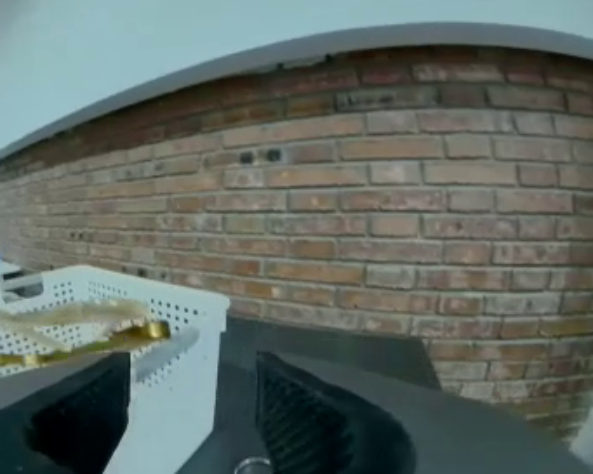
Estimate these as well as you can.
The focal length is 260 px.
Find out if the surface at 28,151 is farther than 20 inches from the camera

yes

Find out if the surface at 119,40 is farther than 9.4 inches from the camera

yes

Find out if the surface at 59,193 is farther than 13 inches from the camera

yes

Find out if the surface at 373,363 is farther than 12 inches from the camera

yes

Find out if the surface at 355,329 is farther than 40 inches from the camera

no

Find out if the surface at 68,219 is farther than 49 inches from the camera

no

Can you tell how far the surface at 4,39 is from the camera (inches)? Roughly is fine. Reply in plain English.

From the viewpoint of this photo, the surface at 4,39 is 24 inches away.

Give me the direct distance from the surface at 59,193 to the surface at 373,363. (in inches) Roughly is fine. Reply in plain English.

The estimated distance from the surface at 373,363 to the surface at 59,193 is 50 inches.

